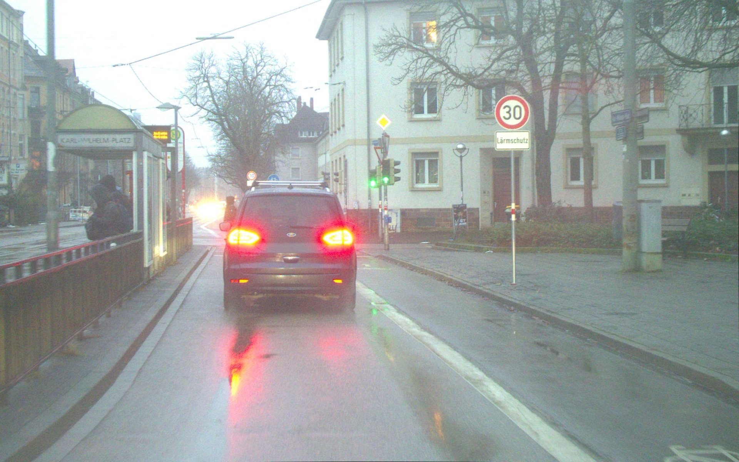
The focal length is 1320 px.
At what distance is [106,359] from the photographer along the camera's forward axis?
1181 centimetres

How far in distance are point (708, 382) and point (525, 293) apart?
9365 millimetres

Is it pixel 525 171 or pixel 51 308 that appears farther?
pixel 525 171

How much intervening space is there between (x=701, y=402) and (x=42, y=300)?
204 inches

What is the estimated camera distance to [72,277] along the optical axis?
12.0 m

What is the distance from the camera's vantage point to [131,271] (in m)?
17.4

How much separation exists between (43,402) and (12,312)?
682 millimetres

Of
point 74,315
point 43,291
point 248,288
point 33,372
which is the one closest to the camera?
point 33,372

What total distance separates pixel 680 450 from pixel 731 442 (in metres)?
0.58

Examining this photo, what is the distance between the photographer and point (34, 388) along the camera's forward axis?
9942mm

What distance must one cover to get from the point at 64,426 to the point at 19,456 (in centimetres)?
90

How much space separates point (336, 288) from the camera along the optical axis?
17208mm

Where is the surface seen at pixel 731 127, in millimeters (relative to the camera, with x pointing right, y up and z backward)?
(13830, 3731, -50003)

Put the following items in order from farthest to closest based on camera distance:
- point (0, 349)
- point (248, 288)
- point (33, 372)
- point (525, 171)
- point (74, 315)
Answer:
point (525, 171) → point (248, 288) → point (74, 315) → point (33, 372) → point (0, 349)

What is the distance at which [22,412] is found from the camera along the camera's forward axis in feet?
28.7

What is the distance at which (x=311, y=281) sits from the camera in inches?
679

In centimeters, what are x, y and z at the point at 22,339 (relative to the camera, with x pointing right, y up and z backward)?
(-243, -79, -928)

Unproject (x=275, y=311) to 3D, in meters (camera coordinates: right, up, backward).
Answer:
(-1.20, -1.11, -17.23)

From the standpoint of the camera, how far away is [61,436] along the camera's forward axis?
27.4 feet

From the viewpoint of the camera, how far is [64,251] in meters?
12.2

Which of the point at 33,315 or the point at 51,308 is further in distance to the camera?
the point at 51,308

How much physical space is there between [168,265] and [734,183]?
105ft

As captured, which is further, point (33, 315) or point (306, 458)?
point (33, 315)
